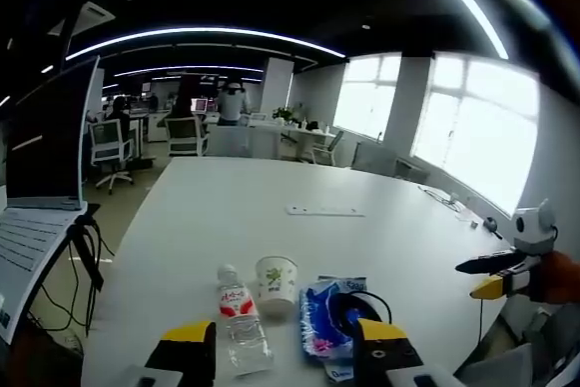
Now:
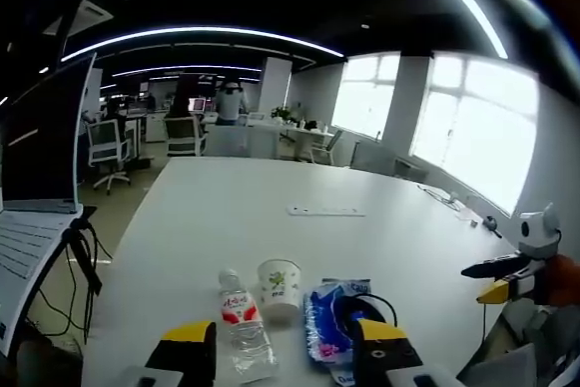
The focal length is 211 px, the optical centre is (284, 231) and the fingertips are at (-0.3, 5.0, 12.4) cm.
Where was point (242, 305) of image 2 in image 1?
[239, 299]
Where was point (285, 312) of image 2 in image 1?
[280, 307]
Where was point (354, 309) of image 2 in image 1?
[350, 306]
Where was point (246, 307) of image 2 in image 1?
[242, 301]
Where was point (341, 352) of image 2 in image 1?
[335, 347]
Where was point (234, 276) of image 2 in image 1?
[232, 272]
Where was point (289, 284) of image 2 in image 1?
[285, 280]
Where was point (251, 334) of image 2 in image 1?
[247, 327]
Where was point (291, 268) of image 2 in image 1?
[288, 265]
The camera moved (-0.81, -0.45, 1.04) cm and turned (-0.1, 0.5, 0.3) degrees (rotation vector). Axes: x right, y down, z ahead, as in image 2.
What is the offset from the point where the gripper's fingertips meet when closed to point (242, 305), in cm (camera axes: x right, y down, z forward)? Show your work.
In image 1: (239, 299)
Lens distortion: small
With the camera's turn undone = (239, 299) rotated by (0.1, -0.5, -0.3) degrees = (237, 299)
Disparity in y = 299 - 305 = -6 px, too small to triangulate
Depth ~ 25.9 cm
Right of the camera ~ -5.5 cm
Down from the camera ~ 9.6 cm
From the fingertips = (right, down, depth) - fingertips = (-5.5, 9.6, 25.9) - (-0.3, 5.0, 12.4) = (-5.2, 4.6, 13.5) cm
If I closed now, would that point be between the fingertips? no
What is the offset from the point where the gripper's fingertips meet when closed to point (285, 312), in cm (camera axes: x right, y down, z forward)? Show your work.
In image 1: (280, 307)
Lens distortion: small
With the camera's turn undone = (280, 307) rotated by (0.1, -0.5, -0.3) degrees = (279, 307)
Disparity in x = 279 - 285 = -6 px, too small to triangulate
Depth ~ 29.0 cm
Right of the camera ~ 0.0 cm
Down from the camera ~ 11.8 cm
From the fingertips = (right, down, depth) - fingertips = (0.0, 11.8, 29.0) - (-0.3, 5.0, 12.4) = (0.3, 6.8, 16.6) cm
If I closed now, would that point be between the fingertips? no
